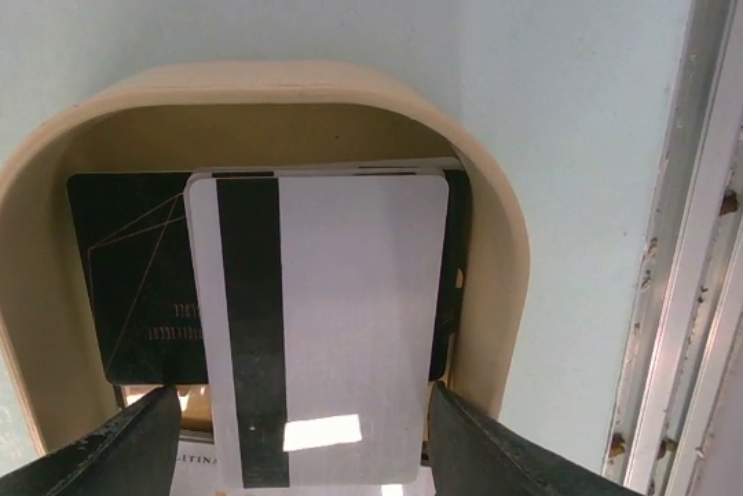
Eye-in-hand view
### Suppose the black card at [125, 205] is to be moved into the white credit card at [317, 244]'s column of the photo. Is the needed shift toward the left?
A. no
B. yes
A

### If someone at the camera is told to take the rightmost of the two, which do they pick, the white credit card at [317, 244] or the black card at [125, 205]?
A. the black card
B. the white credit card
B

